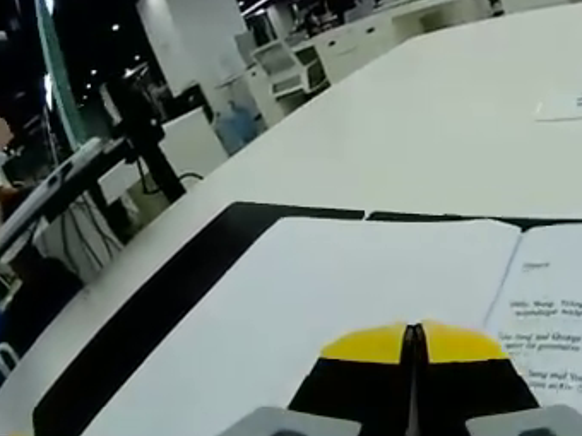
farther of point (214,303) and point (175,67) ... point (175,67)
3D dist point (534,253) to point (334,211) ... 15 cm
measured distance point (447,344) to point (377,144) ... 26 cm
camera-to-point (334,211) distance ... 26 cm
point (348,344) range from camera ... 9 cm
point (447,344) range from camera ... 9 cm
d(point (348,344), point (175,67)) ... 487 cm
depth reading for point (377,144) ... 32 cm
